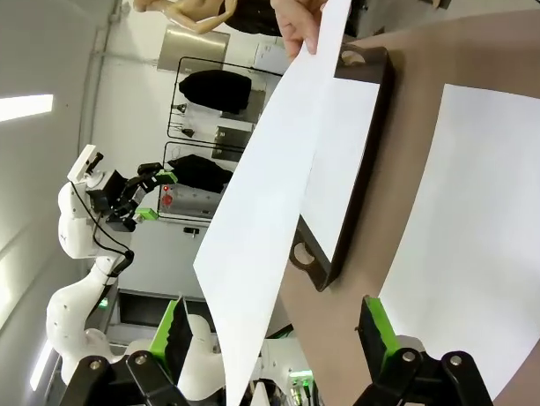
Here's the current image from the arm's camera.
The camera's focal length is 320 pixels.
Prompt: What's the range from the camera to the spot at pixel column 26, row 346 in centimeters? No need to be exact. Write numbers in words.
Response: two hundred thirty-four centimetres

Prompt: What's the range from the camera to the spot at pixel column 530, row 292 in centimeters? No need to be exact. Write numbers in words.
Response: eighteen centimetres

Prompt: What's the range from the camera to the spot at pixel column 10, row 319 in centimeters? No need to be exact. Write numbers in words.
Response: two hundred ten centimetres

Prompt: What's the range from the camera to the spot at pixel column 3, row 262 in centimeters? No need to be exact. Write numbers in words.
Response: two hundred six centimetres

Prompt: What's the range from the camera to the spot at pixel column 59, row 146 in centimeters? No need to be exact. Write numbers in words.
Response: three hundred two centimetres

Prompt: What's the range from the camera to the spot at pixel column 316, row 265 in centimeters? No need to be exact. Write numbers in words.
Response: fifty-seven centimetres

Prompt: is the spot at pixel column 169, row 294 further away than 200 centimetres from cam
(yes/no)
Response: yes

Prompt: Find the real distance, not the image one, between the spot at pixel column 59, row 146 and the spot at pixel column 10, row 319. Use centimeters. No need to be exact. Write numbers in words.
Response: one hundred ninety-five centimetres

